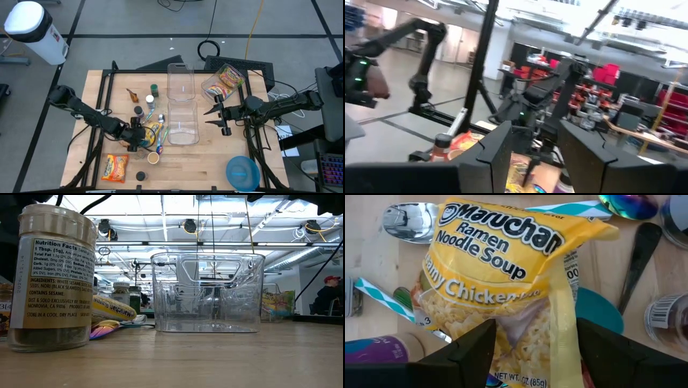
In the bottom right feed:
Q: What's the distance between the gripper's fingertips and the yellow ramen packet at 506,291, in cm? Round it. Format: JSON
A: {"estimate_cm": 3}
